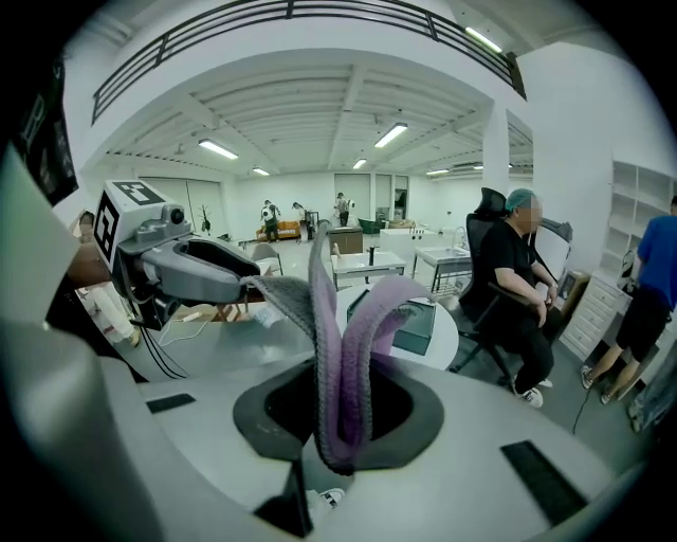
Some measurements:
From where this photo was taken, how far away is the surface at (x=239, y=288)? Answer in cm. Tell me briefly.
Measured from the camera, the surface at (x=239, y=288) is 12.4 centimeters away.
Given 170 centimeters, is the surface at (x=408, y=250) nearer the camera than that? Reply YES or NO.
NO
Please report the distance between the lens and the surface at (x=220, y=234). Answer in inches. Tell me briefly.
From where the picture was taken, the surface at (x=220, y=234) is about 186.3 inches away.
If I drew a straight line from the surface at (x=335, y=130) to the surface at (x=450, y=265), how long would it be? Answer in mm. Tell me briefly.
The surface at (x=335, y=130) and the surface at (x=450, y=265) sit about 3329 millimeters from each other.
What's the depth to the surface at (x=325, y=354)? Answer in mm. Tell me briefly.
The surface at (x=325, y=354) has a depth from the camera of 73 millimeters.
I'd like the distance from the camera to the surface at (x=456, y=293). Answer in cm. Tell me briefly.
From where the picture was taken, the surface at (x=456, y=293) is about 194.9 centimeters away.
